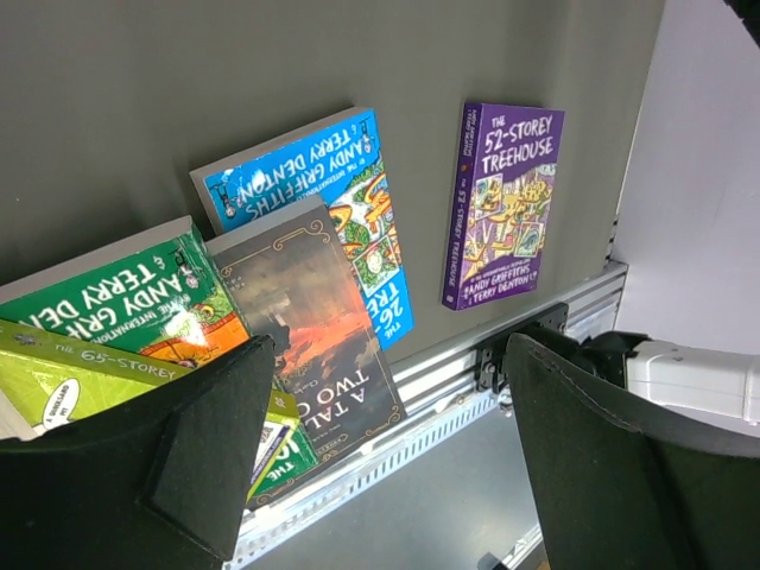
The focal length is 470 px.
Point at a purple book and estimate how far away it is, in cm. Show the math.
Position in the image: (507, 143)
Edges: (492, 299), (514, 105)
Span in pixels = sqrt((514 - 492)^2 + (299 - 105)^2) = 195 px
True span: about 19.4 cm
Depth = focal length * true span / span in pixels = 470 * 19.4 / 195 = 46.8 cm
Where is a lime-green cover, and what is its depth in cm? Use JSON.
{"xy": [59, 379], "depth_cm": 20.5}
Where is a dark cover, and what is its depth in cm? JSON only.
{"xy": [289, 278], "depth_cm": 28.3}
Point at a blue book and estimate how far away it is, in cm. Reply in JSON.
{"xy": [330, 157], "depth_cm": 30.6}
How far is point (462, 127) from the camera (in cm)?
41.2
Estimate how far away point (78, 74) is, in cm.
22.2
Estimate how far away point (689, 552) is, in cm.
6.2
